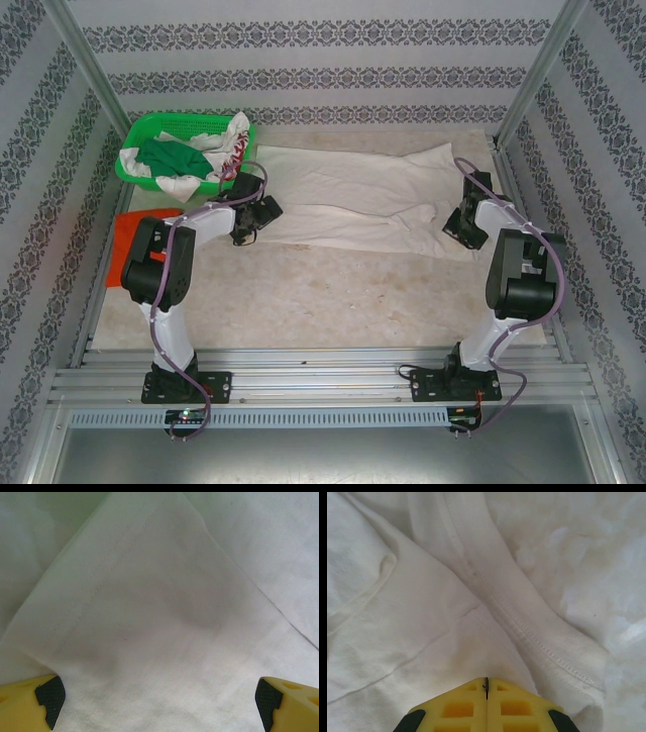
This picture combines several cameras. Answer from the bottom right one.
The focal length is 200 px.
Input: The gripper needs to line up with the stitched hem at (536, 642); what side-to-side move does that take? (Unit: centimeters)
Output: right: 2.9 cm
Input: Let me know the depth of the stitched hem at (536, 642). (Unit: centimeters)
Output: 11.4 cm
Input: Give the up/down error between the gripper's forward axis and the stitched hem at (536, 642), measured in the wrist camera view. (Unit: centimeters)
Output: up: 0.8 cm
